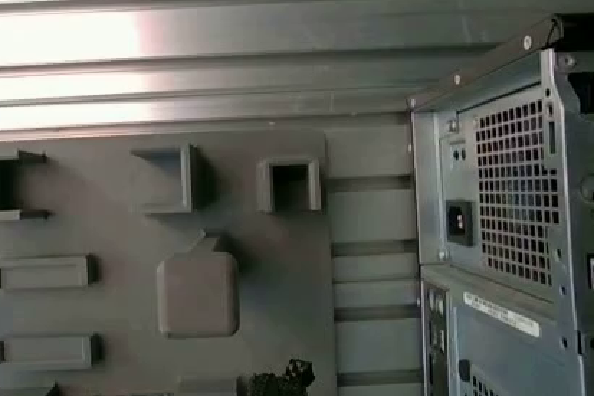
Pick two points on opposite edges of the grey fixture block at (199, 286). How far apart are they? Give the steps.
Actual span ≈ 2.9 cm
Endpoints: (157, 286), (236, 286)
Span in the image = 236 - 157 = 79 px
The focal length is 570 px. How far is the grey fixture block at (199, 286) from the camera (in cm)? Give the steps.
Distance = focal length * actual span / span in the image = 570 * 2.9 / 79 = 20.9 cm
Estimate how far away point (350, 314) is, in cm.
35.1
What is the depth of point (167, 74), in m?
0.35
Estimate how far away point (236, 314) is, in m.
0.21
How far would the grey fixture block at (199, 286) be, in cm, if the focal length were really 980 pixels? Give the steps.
Distance = focal length * actual span / span in the image = 980 * 2.9 / 79 = 36.0 cm
